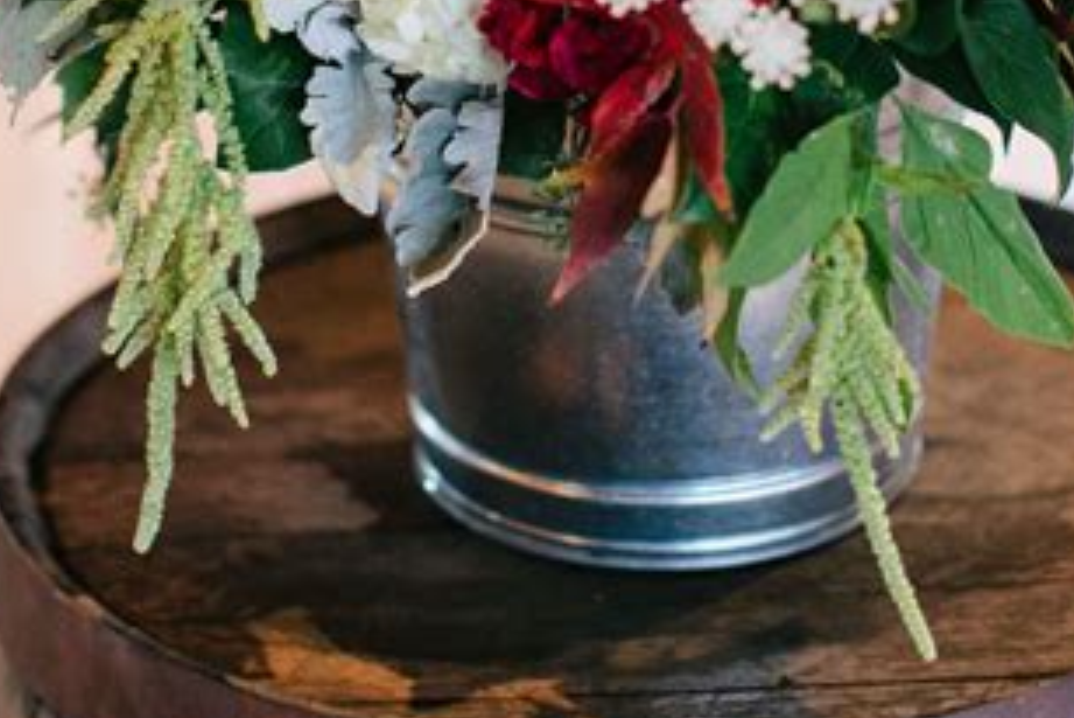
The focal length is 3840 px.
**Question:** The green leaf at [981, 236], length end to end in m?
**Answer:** 0.09 metres.

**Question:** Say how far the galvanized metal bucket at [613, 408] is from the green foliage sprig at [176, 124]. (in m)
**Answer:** 0.22 metres.

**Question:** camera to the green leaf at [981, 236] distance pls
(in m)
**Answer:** 1.20 metres.

